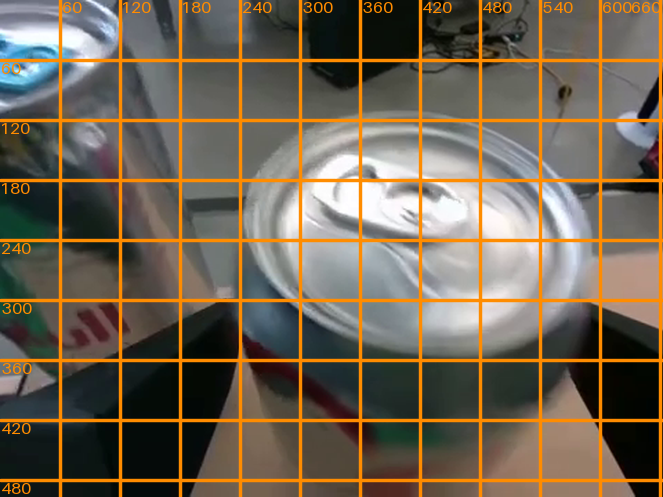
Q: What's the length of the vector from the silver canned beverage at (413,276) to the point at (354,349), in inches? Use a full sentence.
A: A string stretched from the silver canned beverage at (413,276) to the point at (354,349) would measure 0.6 in.
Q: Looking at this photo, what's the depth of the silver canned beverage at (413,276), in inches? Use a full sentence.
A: The distance between the lens and the silver canned beverage at (413,276) is 3.0 in.
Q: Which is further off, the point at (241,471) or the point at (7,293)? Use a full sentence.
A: Depth comparison of the point at (241,471) and the point at (7,293): the farther is the point at (241,471).
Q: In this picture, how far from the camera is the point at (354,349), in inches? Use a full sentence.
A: The depth of the point at (354,349) is 2.8 in.
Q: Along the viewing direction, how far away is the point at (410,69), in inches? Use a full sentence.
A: The z-distance from the camera to the point at (410,69) is 97.2 in.
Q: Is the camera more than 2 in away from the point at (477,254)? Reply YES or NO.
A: YES
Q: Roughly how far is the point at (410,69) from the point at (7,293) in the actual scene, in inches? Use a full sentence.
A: Going straight from the point at (410,69) to the point at (7,293) covers 103.6 in.
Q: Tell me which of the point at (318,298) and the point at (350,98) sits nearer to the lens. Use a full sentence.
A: The point at (318,298) and the point at (350,98) differ in depth, and the closer of them is the point at (318,298).
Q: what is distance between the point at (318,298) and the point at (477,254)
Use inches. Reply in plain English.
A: Straight-line distance, the point at (318,298) to the point at (477,254): 1.2 in.
